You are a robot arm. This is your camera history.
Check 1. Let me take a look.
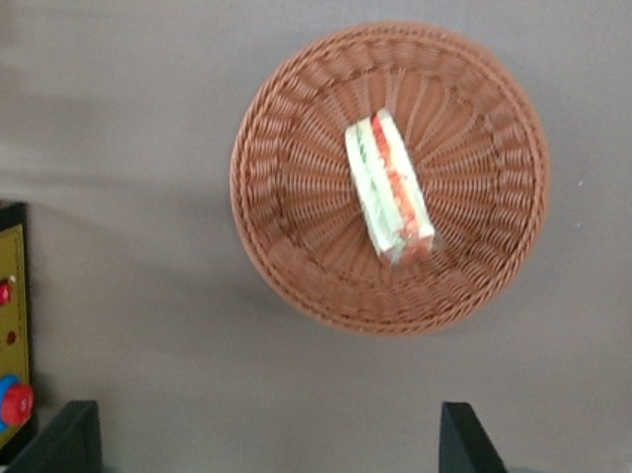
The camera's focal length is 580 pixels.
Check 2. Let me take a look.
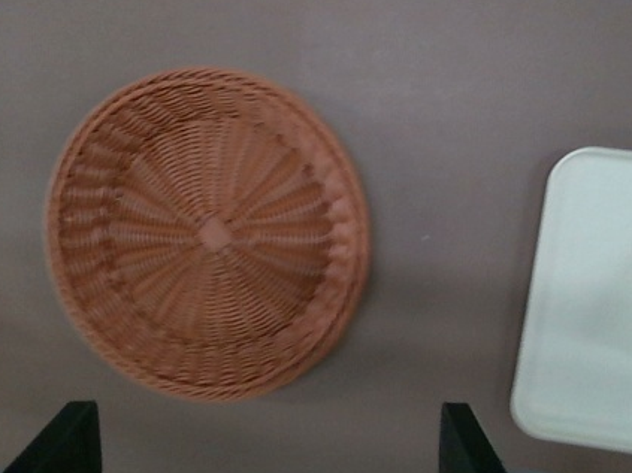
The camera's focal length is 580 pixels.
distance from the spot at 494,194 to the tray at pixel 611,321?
6.1 inches

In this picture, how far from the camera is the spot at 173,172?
21.4 inches

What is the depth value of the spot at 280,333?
21.3 inches

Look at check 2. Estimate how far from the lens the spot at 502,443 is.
21.5 inches

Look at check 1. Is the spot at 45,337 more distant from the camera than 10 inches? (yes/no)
yes

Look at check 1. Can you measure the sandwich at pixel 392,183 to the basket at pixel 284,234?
5.6 inches

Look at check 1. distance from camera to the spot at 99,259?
24.8 inches

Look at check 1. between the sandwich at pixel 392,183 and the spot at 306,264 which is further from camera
the spot at 306,264

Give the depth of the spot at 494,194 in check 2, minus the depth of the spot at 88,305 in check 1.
-5.0 inches

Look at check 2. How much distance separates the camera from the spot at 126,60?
21.6 inches

